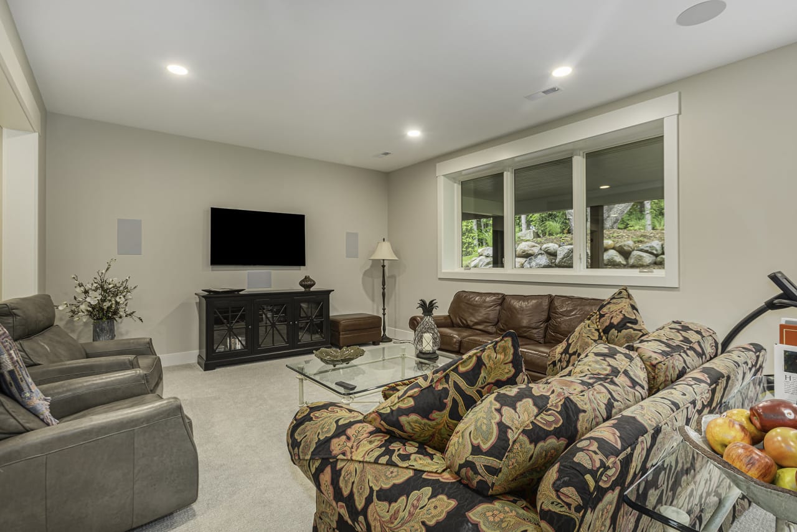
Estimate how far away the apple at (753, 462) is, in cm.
71.5
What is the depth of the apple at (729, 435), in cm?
80.0
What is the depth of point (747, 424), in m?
0.852
